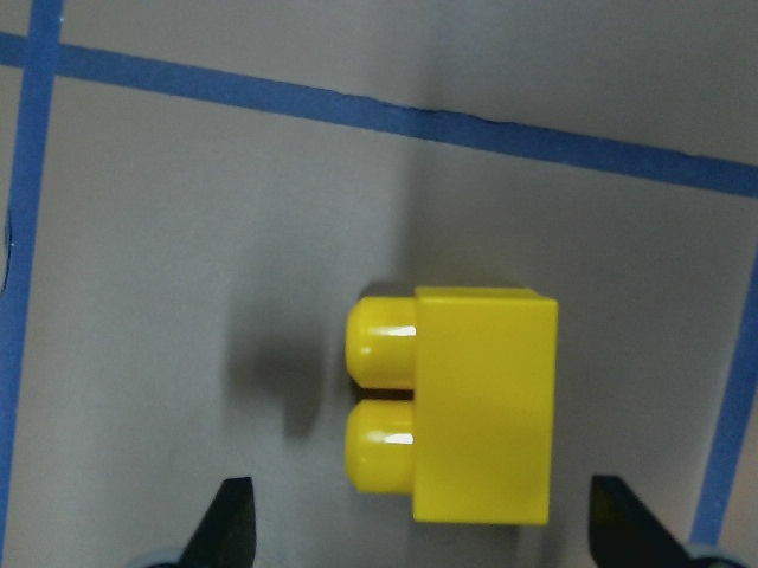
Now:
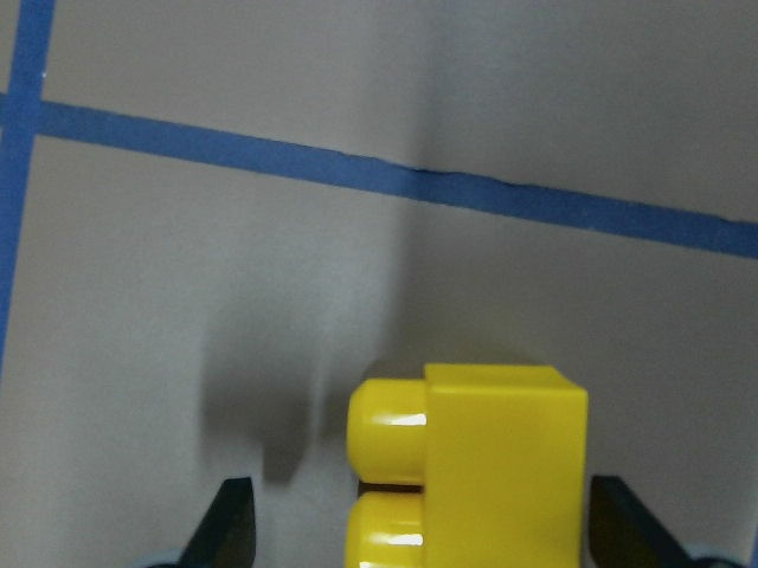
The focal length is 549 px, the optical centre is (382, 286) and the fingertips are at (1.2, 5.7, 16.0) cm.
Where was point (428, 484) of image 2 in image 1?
[417, 387]
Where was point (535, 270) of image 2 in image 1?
[515, 201]
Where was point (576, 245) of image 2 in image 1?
[551, 178]
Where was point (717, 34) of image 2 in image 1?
out of view
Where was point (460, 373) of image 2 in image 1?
[445, 291]
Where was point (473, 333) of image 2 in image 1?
[460, 259]
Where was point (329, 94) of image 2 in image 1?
[326, 37]
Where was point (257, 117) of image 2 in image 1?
[260, 59]
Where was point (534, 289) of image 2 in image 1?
[514, 218]
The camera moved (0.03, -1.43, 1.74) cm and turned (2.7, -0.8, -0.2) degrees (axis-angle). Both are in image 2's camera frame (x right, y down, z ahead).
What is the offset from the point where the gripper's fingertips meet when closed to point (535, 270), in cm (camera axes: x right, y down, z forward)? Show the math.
Match in image 1: (515, 201)
Lens distortion: small
With the camera's turn undone = (515, 201) rotated by (-2.7, 0.8, 0.2) degrees = (523, 228)
Shift in y = 228 - 270 = -42 px
Pixels from centre = 228 - 286 = -58 px
Depth = (focal length * move down - pixels from centre * move ahead) / shift = (549 * (-1.43) - (-58) * 1.74) / (-42) = (-785.07 - (-100.92)) / (-42) = -684.15 / (-42) = 16.3 cm
Right of the camera = (x - centre x) * depth / focal length = (535 - 382) * 16.3 / 549 = 4.5 cm
Down from the camera = (y - centre y) * depth / focal length = (270 - 286) * 16.3 / 549 = -0.5 cm
From the fingertips = (right, down, depth) - fingertips = (4.5, -0.5, 16.3) - (1.2, 5.7, 16.0) = (3.3, -6.2, 0.3) cm
Between the fingers? no
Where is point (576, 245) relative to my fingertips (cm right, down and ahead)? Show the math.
Match in image 1: (551, 178)
Lens distortion: small
With the camera's turn undone = (551, 178) rotated by (-2.7, 0.8, 0.2) degrees = (558, 205)
Shift in y = 205 - 245 = -40 px
Pixels from centre = 205 - 286 = -81 px
Depth = (focal length * move down - pixels from centre * move ahead) / shift = (549 * (-1.43) - (-81) * 1.74) / (-40) = (-785.07 - (-140.94)) / (-40) = -644.13 / (-40) = 16.1 cm
Right of the camera = (x - centre x) * depth / focal length = (576 - 382) * 16.1 / 549 = 5.7 cm
Down from the camera = (y - centre y) * depth / focal length = (245 - 286) * 16.1 / 549 = -1.2 cm
From the fingertips = (right, down, depth) - fingertips = (5.7, -1.2, 16.1) - (1.2, 5.7, 16.0) = (4.5, -6.9, 0.1) cm
Between the fingers? no
